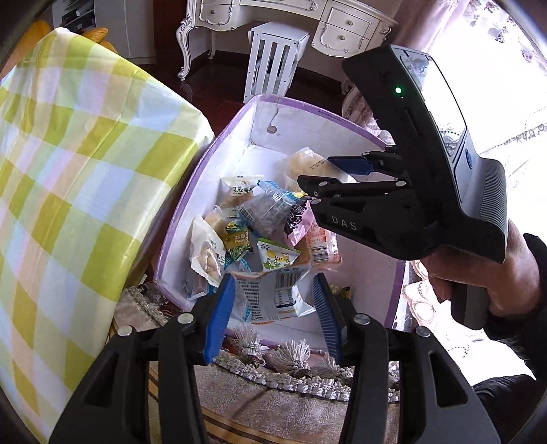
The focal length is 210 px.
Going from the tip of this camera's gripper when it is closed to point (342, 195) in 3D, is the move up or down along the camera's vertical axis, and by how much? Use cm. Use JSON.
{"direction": "up", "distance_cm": 5.7}

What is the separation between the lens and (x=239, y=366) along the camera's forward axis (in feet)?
0.359

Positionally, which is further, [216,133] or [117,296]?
[216,133]

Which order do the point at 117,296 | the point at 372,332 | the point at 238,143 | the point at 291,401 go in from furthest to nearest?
the point at 238,143
the point at 117,296
the point at 291,401
the point at 372,332

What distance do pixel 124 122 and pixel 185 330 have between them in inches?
9.72

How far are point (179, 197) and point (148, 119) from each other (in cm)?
10.6

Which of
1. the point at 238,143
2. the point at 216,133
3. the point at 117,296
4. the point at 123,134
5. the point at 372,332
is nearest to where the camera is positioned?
the point at 372,332

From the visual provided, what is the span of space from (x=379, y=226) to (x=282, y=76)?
1128 millimetres

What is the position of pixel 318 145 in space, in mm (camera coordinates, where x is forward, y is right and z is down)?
(352, 79, -146)

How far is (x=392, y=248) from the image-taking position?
9.6cm

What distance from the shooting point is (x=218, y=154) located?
0.805 feet

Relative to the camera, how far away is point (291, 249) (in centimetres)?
27.7

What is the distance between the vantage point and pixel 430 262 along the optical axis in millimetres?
94

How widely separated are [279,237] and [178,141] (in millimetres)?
175

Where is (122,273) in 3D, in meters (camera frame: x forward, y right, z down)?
(0.136, -0.123, 0.038)

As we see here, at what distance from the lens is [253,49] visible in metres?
0.770

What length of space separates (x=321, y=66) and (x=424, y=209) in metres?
1.756

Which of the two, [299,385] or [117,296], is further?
[117,296]

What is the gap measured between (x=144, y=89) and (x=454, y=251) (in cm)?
31.0

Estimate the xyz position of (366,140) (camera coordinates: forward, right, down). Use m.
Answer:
(0.309, 0.154, -0.146)

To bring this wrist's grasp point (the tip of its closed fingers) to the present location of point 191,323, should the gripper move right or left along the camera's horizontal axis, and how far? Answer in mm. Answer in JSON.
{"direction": "left", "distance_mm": 32}

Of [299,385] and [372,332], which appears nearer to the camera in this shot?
[372,332]

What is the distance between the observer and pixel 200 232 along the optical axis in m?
0.231

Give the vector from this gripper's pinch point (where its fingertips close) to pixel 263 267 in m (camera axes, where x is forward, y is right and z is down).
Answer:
(0.139, -0.014, 0.018)

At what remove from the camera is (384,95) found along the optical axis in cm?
6.4

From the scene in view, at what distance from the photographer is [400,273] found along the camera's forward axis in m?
0.214

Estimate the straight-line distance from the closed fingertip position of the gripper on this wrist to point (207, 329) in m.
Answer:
0.065
